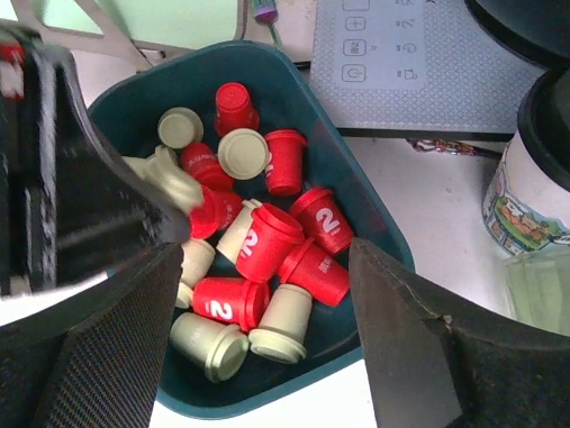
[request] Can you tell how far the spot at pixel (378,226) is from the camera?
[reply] Approximately 26.4 centimeters
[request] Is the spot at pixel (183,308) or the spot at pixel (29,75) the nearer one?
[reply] The spot at pixel (29,75)
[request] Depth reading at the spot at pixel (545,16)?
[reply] Approximately 24.7 centimeters
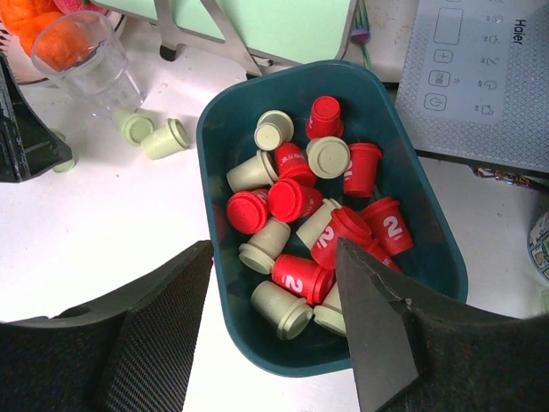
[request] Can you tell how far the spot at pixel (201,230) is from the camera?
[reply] Approximately 33.2 centimeters
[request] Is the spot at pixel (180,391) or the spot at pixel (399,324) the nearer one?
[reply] The spot at pixel (399,324)
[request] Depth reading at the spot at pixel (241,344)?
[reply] Approximately 22.7 centimeters
